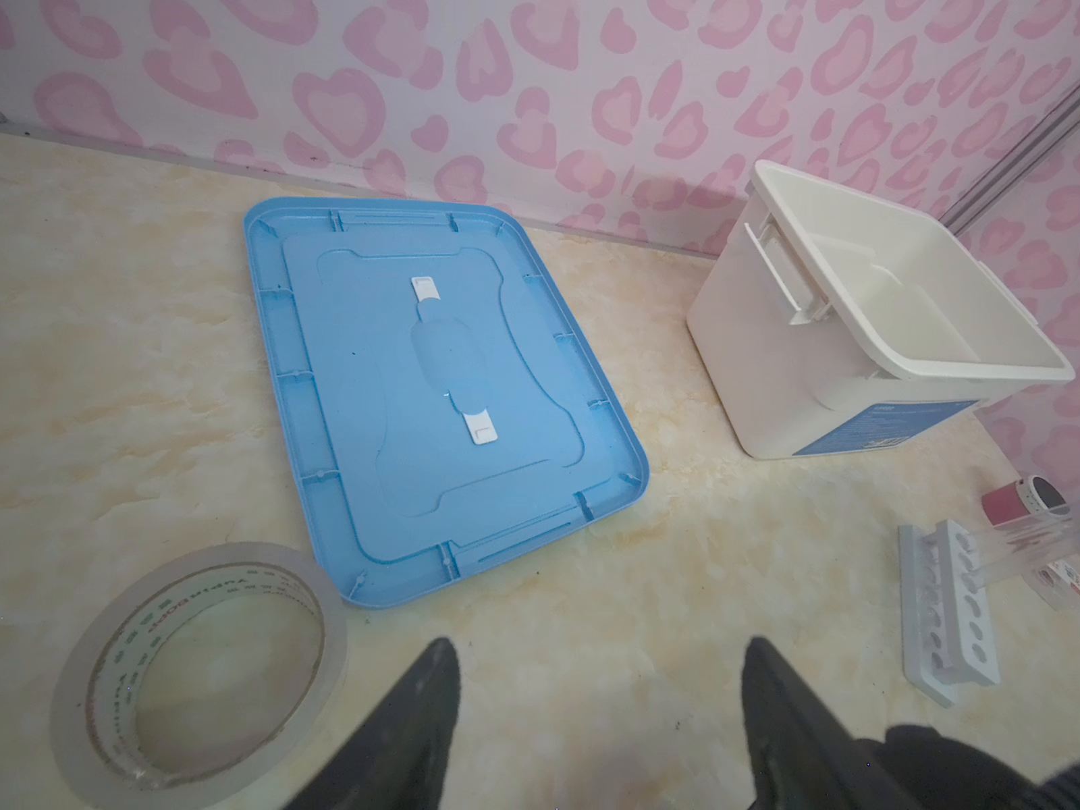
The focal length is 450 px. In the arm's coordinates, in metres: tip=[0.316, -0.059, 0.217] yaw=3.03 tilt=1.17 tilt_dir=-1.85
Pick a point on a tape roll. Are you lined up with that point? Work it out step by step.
Tape roll: at (111, 774)
Spot straight below the gripper: (446, 744)
Gap right in the image ≈ -0.125 m
Gap up in the image ≈ -0.014 m
Image right, in the arm's axes = (cos(yaw), sin(yaw)) = (cos(3.03), sin(3.03)) = (-0.994, 0.111)
Image up, in the arm's axes = (-sin(yaw), cos(yaw)) = (-0.111, -0.994)
Move = gap right × image right + gap up × image up = -0.125 × (-0.994, 0.111) + (-0.014) × (-0.111, -0.994) = (0.126, 0.000) m
New position = tip + move = (0.316, -0.059) + (0.126, 0.000) = (0.442, -0.059) m
Distance to move = √(0.126² + 0.000²) = 0.126 m
Lined up (within 0.02 m)? 0.126 ≥ 0.02, so no
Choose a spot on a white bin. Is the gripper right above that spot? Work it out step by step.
White bin: at (858, 330)
Spot straight below the gripper: (446, 744)
Gap right in the image ≈ 0.217 m
Gap up in the image ≈ 0.217 m
Image right, in the arm's axes = (cos(yaw), sin(yaw)) = (cos(3.03), sin(3.03)) = (-0.994, 0.111)
Image up, in the arm's axes = (-sin(yaw), cos(yaw)) = (-0.111, -0.994)
Move = gap right × image right + gap up × image up = 0.217 × (-0.994, 0.111) + 0.217 × (-0.111, -0.994) = (-0.240, -0.192) m
New position = tip + move = (0.316, -0.059) + (-0.240, -0.192) = (0.076, -0.251) m
Distance to move = √((-0.240)² + (-0.192)²) = 0.307 m
Lined up (within 0.02 m)? 0.307 ≥ 0.02, so no
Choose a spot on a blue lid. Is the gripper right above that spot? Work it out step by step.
Blue lid: at (462, 443)
Spot straight below the gripper: (446, 744)
Gap right in the image ≈ -0.023 m (as if seen from straight overhead; perspective puts the point's pixel right of the landing spot)
Gap up in the image ≈ 0.171 m
Image right, in the arm's axes = (cos(yaw), sin(yaw)) = (cos(3.03), sin(3.03)) = (-0.994, 0.111)
Image up, in the arm's axes = (-sin(yaw), cos(yaw)) = (-0.111, -0.994)
Move = gap right × image right + gap up × image up = -0.023 × (-0.994, 0.111) + 0.171 × (-0.111, -0.994) = (0.004, -0.173) m
New position = tip + move = (0.316, -0.059) + (0.004, -0.173) = (0.320, -0.232) m
Distance to move = √(0.004² + (-0.173)²) = 0.173 m
Lined up (within 0.02 m)? 0.173 ≥ 0.02, so no
